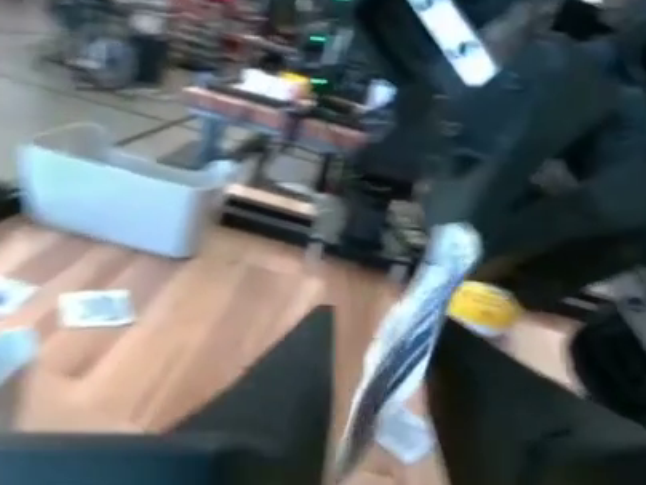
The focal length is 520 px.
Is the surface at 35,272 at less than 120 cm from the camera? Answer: yes
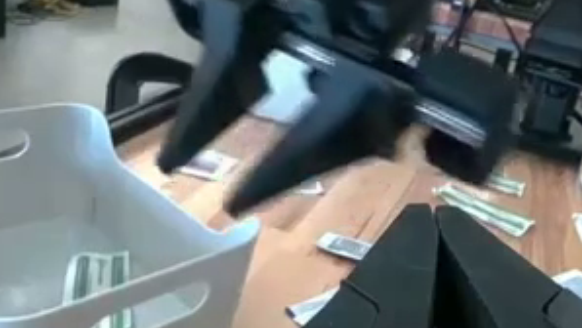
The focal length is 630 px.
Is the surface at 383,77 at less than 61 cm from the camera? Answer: yes
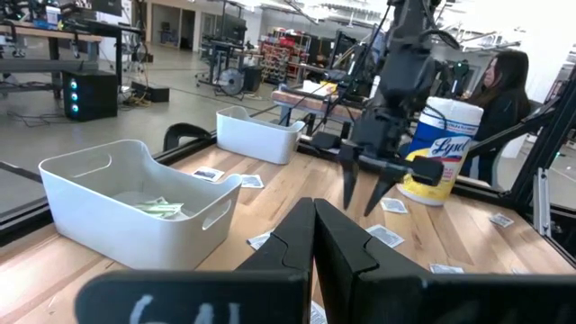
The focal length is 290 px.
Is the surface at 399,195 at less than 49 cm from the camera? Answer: no
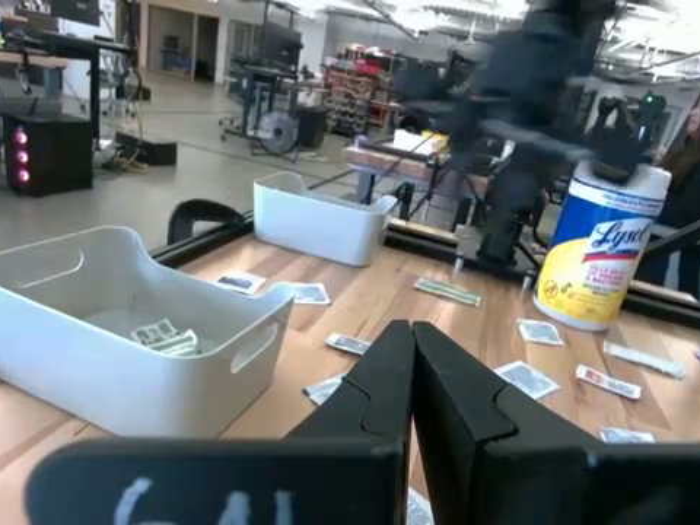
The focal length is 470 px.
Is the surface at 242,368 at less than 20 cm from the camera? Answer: no
